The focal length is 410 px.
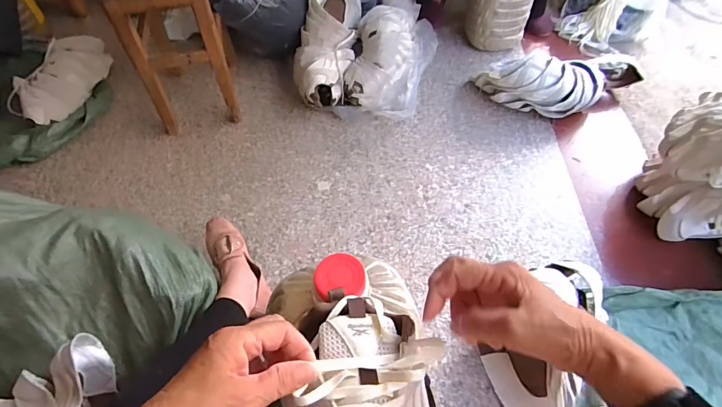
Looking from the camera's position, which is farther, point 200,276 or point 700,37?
point 700,37

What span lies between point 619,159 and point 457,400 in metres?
0.785

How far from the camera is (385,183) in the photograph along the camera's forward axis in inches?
41.30

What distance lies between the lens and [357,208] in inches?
39.41

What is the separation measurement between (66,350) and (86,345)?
44mm

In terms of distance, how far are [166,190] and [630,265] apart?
1138mm

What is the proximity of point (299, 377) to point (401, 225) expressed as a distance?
0.684m

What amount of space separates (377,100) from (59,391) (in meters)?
0.943

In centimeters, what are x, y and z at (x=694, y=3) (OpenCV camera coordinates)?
(131.2, -78.8, 168.2)

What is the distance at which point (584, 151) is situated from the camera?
3.692 ft

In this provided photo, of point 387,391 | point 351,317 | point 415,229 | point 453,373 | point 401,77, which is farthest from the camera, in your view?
point 401,77

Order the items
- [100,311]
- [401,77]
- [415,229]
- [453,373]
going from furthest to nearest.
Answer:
[401,77], [415,229], [453,373], [100,311]

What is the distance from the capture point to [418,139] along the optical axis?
3.767ft

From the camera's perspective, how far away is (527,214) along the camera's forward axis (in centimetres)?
100.9

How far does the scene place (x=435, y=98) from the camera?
1.257m

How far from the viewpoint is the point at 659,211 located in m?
0.961

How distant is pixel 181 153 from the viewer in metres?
1.092

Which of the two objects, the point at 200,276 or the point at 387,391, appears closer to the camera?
the point at 387,391

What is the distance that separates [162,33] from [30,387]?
1.023 metres

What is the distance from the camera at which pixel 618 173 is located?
108.8cm

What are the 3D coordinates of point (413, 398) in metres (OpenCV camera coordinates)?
(0.044, 0.168, 0.358)

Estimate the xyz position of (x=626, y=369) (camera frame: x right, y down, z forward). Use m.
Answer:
(0.177, 0.111, 0.286)

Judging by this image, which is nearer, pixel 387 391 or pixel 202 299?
pixel 387 391
